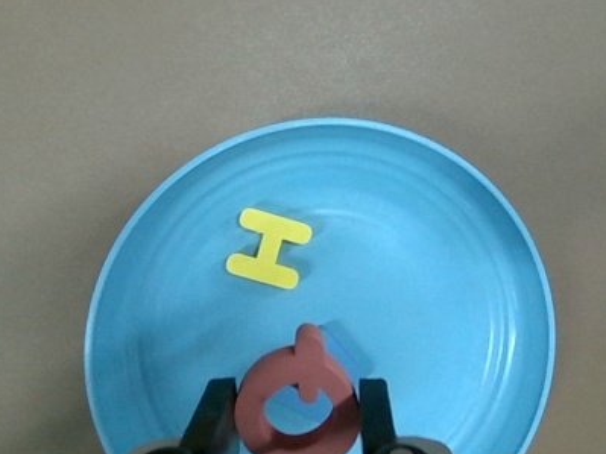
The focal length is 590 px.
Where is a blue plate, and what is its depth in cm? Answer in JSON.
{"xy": [426, 286], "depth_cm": 26.8}
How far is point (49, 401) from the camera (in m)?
0.26
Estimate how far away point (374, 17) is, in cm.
26.3
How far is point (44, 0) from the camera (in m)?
0.25
